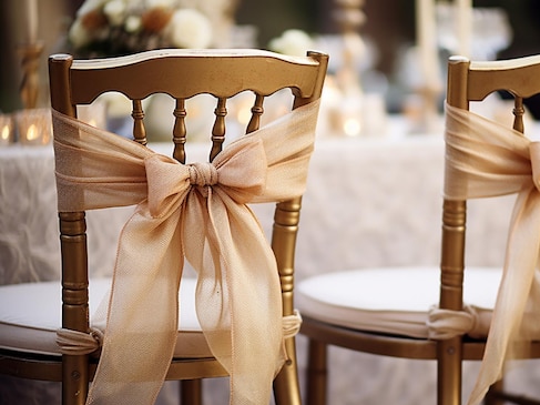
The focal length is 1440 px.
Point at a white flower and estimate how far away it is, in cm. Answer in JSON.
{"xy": [190, 29], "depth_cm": 262.1}
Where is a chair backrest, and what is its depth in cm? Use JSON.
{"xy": [180, 88], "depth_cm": 200.9}
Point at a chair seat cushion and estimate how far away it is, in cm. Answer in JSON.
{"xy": [393, 297], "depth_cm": 237.0}
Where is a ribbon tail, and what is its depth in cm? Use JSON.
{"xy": [138, 326], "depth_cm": 207.1}
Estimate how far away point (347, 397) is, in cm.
280.3
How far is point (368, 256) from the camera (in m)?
2.72
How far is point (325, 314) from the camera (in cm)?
237.9
